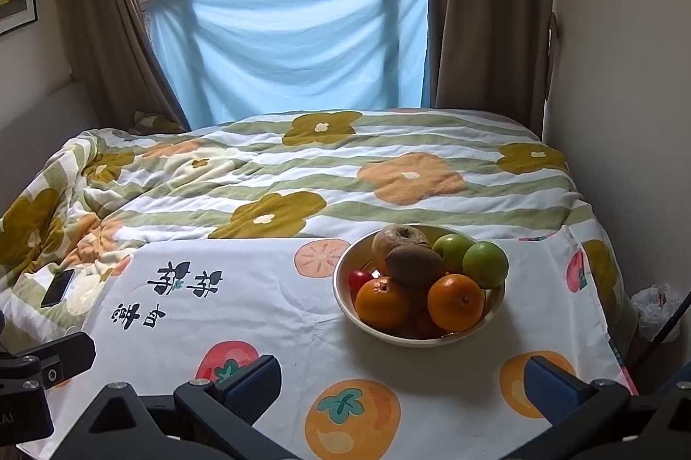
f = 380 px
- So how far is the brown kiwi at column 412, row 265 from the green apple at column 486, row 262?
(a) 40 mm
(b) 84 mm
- (b)
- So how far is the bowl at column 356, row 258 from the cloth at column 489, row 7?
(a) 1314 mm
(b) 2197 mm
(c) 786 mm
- (a)
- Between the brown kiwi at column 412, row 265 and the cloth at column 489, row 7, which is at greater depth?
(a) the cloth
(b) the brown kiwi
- (a)
